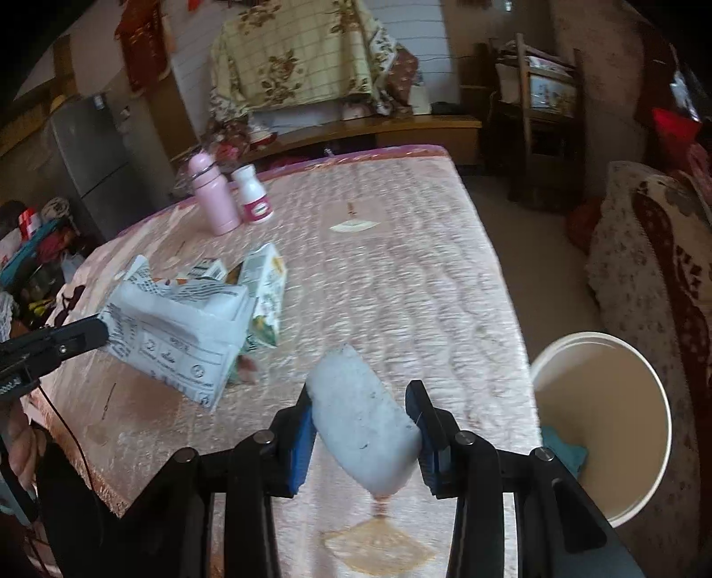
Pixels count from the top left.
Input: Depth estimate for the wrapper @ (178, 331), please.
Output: About 128mm.
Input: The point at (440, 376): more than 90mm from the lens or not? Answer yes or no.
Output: Yes.
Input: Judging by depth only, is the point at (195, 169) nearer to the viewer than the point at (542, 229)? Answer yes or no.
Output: Yes.
